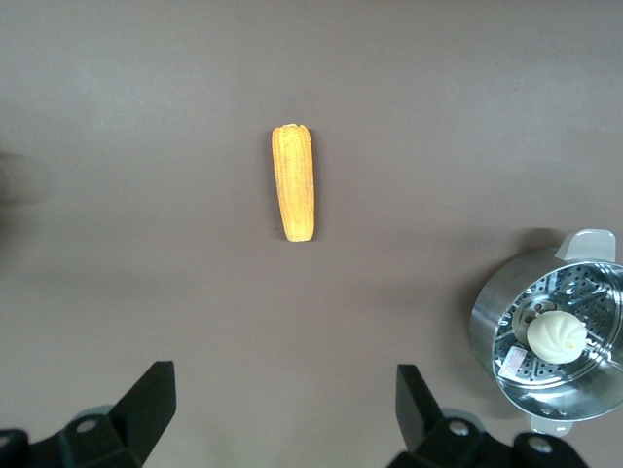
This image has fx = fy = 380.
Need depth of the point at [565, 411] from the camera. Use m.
0.56 meters

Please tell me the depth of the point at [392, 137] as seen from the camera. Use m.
0.52 meters

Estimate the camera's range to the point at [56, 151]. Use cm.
51 centimeters

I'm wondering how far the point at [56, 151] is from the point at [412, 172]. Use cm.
49 centimeters

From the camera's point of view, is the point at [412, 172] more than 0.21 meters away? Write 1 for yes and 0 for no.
1

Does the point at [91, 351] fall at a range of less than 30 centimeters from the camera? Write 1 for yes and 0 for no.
0

